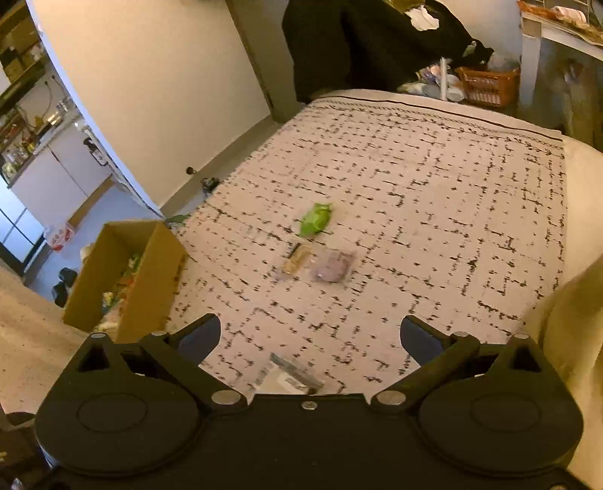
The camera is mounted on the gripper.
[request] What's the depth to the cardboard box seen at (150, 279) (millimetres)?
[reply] 343
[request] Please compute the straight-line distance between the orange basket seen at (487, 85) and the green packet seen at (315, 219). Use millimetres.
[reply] 476
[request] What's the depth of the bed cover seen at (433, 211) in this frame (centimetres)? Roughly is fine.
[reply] 34
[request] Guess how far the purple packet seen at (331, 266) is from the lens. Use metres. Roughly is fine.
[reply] 0.32
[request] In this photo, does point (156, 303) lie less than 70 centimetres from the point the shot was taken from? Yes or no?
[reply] yes
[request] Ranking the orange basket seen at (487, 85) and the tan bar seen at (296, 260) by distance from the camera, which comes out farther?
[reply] orange basket
